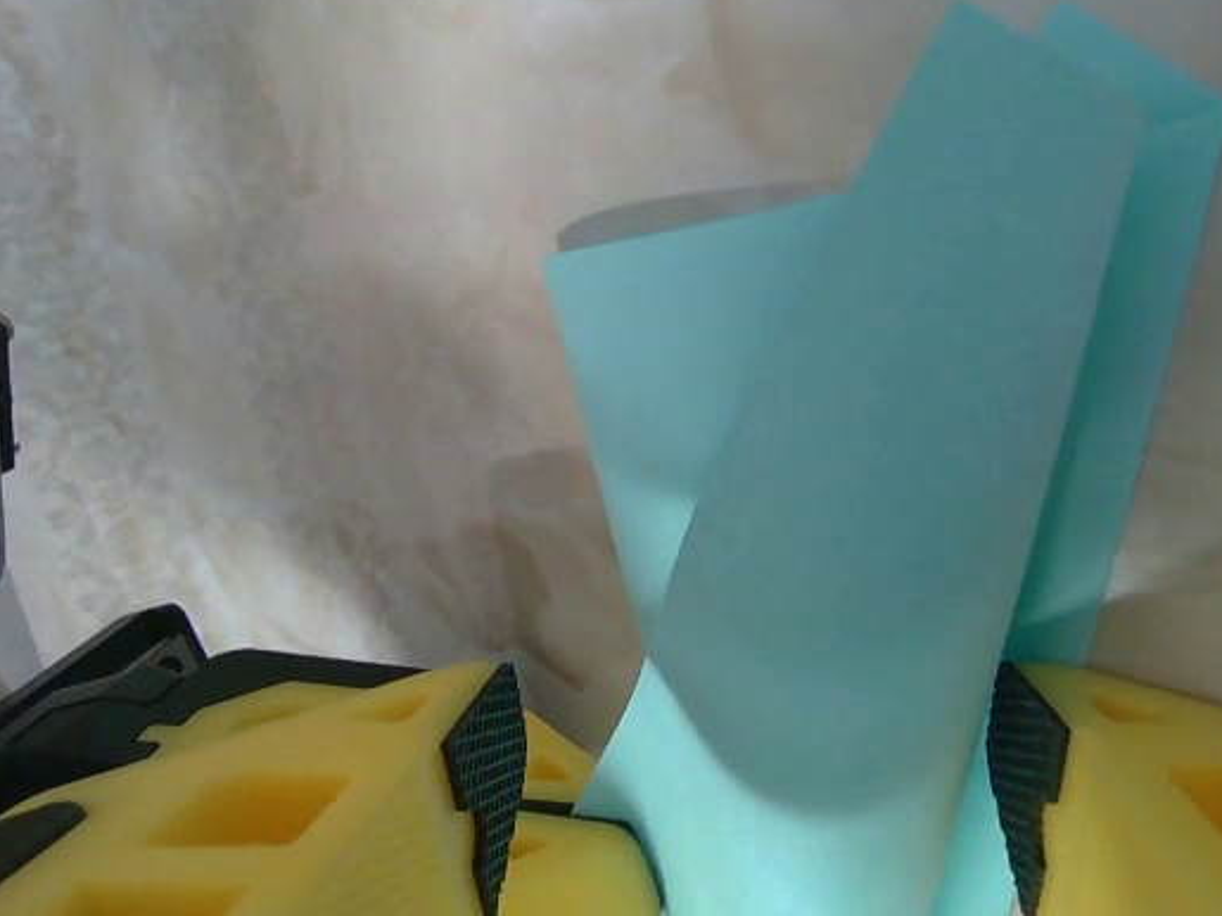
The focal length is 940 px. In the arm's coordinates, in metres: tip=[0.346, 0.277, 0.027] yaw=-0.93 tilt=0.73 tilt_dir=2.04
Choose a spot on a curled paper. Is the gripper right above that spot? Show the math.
Curled paper: pixel (895, 466)
Spot straight below the gripper: (761, 709)
Offset right in the image: about 0.010 m
Offset up in the image: about 0.028 m
Image right, in the arm's axes = (cos(yaw), sin(yaw)) = (cos(-0.93), sin(-0.93)) = (0.598, -0.802)
Image up, in the arm's axes = (-sin(yaw), cos(yaw)) = (0.802, 0.598)
Move = offset right * image right + offset up * image up = 0.010 * (0.598, -0.802) + 0.028 * (0.802, 0.598) = (0.028, 0.009) m
Goal = tip + move = (0.346, 0.277) + (0.028, 0.009) = (0.374, 0.286) m
Distance to move = sqrt(0.028^2 + 0.009^2) = 0.029 m
Lined up (within 0.02 m)? 0.029 >= 0.02, so no
